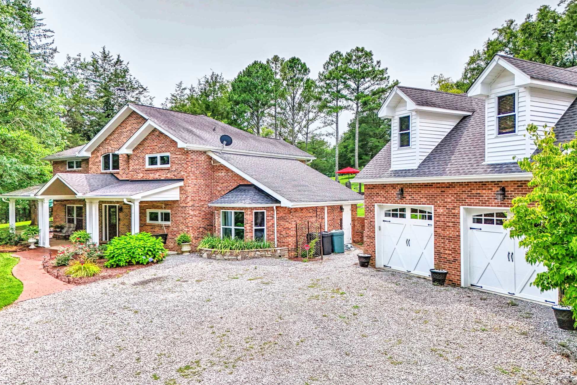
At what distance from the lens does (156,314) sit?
8101 millimetres

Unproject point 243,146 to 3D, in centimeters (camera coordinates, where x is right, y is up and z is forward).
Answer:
(-262, 272, 2005)

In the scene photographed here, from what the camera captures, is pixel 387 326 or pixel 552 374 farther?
pixel 387 326

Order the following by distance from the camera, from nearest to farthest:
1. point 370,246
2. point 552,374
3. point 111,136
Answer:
point 552,374
point 370,246
point 111,136

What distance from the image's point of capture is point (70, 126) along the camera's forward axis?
1522 inches

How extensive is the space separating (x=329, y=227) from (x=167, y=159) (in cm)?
888

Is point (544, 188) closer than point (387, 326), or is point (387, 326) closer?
point (544, 188)

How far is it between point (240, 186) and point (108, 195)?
5921 millimetres

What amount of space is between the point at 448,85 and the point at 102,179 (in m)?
28.3

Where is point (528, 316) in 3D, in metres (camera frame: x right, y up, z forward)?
(5.25, -2.70, 7.45)

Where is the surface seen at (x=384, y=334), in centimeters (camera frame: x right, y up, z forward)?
(192, -283, 680)

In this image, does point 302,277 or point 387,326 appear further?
point 302,277

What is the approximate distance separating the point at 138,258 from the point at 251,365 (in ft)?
30.6

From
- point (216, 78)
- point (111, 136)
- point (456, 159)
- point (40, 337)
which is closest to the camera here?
point (40, 337)

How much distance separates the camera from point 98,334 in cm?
697

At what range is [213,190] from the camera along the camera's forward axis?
678 inches

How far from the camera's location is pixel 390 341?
21.3 feet

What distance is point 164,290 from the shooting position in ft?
32.9

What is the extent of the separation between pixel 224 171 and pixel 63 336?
11007 millimetres

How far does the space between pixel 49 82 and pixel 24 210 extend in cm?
2099

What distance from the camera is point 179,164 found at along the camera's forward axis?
16646mm

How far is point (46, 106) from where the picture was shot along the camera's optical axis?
782 inches

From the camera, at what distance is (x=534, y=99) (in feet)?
28.2
